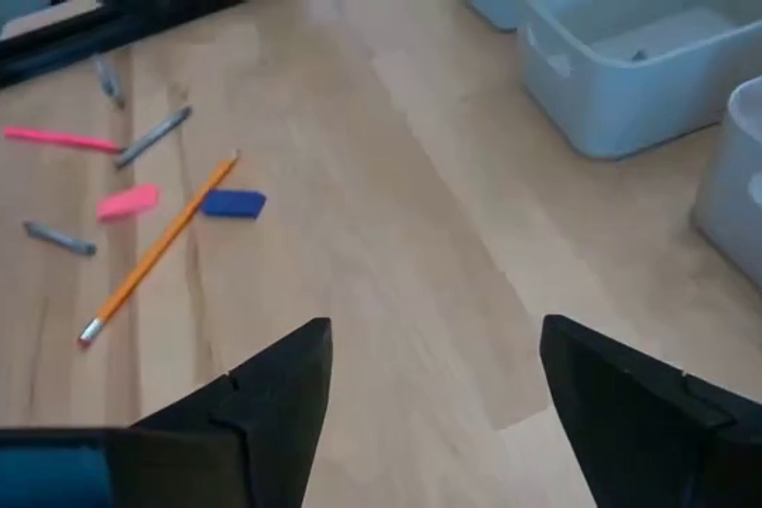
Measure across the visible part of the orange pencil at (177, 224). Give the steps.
Actual size ≈ 18.1 cm
Opposite edges: (81, 343), (234, 155)
Size in the image = sqrt((234 - 81)^2 + (343 - 155)^2) = 242 px
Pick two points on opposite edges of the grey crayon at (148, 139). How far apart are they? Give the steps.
Actual size ≈ 8.7 cm
Opposite edges: (116, 165), (191, 107)
Size in the image = sqrt((191 - 116)^2 + (165 - 107)^2) = 95 px
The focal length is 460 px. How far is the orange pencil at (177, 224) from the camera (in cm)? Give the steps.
Depth = focal length * actual size / size in the image = 460 * 18.1 / 242 = 34.4 cm
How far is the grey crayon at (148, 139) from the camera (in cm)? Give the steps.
Depth = focal length * actual size / size in the image = 460 * 8.7 / 95 = 42.1 cm
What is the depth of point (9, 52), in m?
0.537
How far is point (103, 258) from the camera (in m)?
0.347
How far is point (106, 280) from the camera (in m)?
0.335
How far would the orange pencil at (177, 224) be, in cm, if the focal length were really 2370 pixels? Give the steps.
Depth = focal length * actual size / size in the image = 2370 * 18.1 / 242 = 177.3 cm
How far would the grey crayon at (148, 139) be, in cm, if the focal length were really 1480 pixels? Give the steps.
Depth = focal length * actual size / size in the image = 1480 * 8.7 / 95 = 135.5 cm
